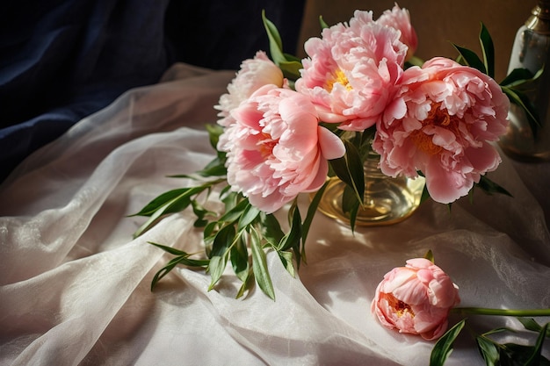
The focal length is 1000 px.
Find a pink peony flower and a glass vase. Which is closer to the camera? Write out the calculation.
Pink peony flower: at (443, 127), depth ≈ 94.7 cm
Glass vase: at (375, 197), depth ≈ 115.3 cm
Depths: 94.7 < 115.3
Closer: pink peony flower
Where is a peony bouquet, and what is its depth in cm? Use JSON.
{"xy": [336, 139], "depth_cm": 95.5}
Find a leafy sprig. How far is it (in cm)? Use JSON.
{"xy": [231, 230], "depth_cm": 107.9}
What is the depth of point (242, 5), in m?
1.465
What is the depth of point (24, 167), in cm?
125.6
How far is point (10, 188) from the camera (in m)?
1.226
